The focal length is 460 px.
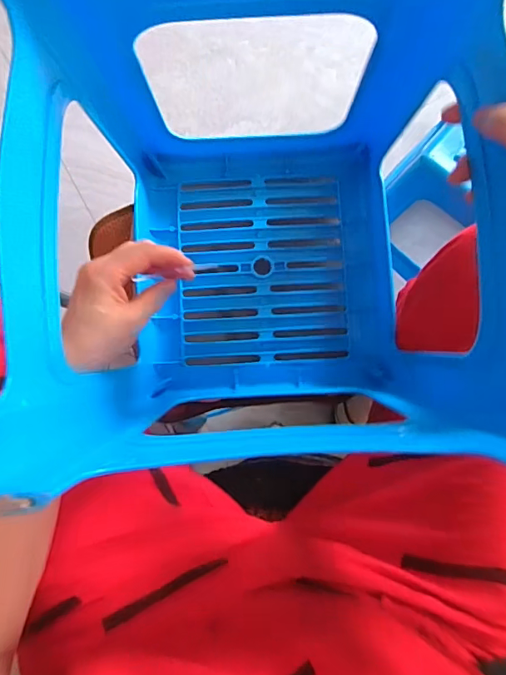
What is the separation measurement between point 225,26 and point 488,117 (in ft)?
2.872

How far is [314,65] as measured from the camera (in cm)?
93.8

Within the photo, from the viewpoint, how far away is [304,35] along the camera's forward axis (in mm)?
959

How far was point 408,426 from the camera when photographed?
0.326 meters

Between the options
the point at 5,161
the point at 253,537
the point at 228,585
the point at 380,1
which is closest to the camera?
the point at 5,161

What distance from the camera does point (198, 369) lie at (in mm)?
532

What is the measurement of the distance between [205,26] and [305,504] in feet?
3.152

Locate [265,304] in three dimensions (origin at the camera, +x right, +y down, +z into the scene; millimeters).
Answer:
(14, -40, 523)

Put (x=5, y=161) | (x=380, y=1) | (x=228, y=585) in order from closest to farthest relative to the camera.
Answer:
(x=5, y=161) → (x=380, y=1) → (x=228, y=585)

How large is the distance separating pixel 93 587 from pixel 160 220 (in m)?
0.366

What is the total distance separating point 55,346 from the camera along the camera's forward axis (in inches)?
12.53

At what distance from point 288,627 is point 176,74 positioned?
3.149 ft

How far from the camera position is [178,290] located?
524 millimetres

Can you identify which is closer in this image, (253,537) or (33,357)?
(33,357)

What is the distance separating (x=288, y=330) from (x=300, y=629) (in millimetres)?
285

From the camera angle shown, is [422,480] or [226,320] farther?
[226,320]

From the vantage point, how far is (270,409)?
2.919ft

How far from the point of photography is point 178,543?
0.434 m

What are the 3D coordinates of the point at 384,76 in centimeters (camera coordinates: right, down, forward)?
(11.5, -23.0, 38.8)

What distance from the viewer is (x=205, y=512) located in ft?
1.584

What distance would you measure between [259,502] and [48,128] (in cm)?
43.4

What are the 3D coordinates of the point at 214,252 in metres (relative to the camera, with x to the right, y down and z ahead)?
(-0.045, -0.099, 0.523)

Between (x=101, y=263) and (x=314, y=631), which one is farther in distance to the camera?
(x=101, y=263)
